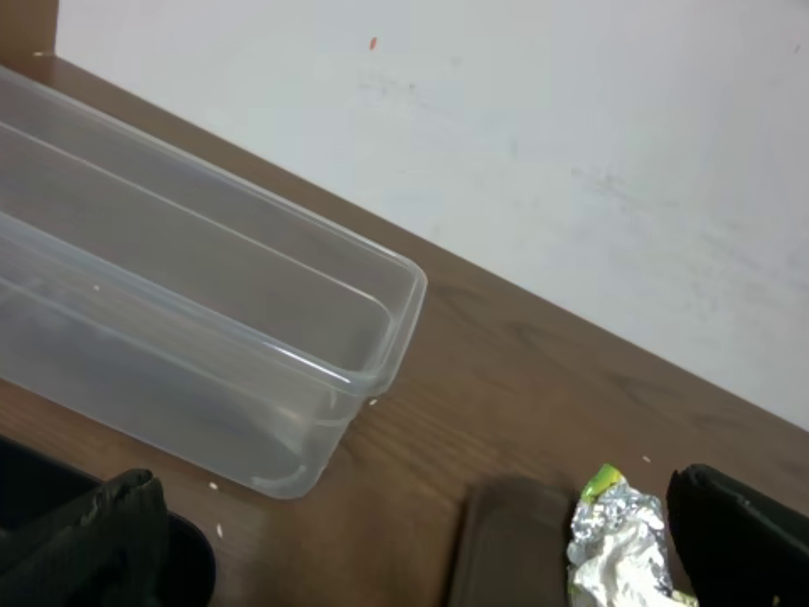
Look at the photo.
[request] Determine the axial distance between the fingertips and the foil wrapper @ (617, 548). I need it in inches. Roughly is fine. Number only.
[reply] 5
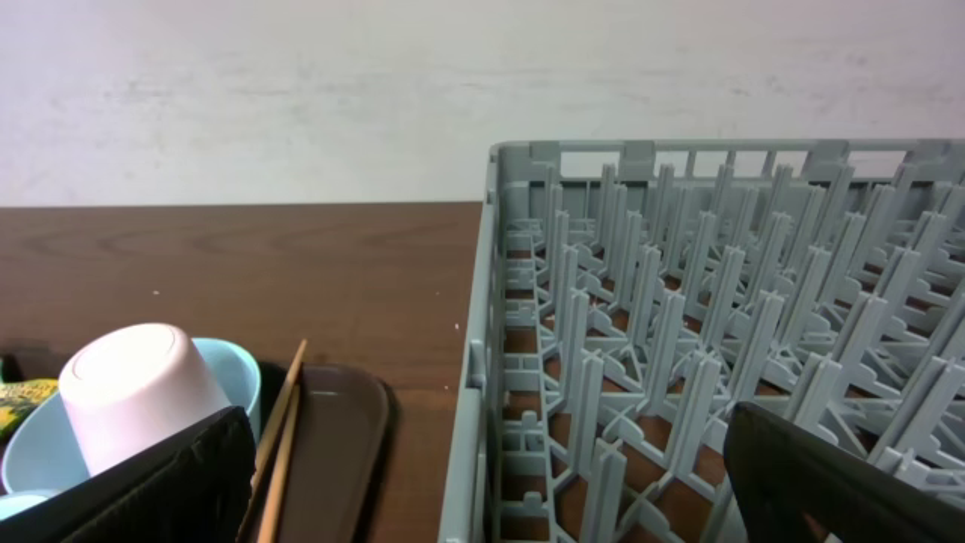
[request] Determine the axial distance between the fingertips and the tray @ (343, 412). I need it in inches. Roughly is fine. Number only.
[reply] 7
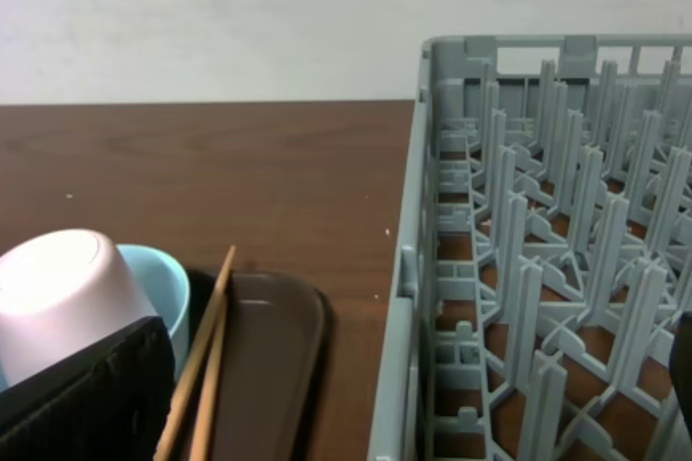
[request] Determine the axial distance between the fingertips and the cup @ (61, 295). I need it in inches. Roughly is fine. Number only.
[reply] 4
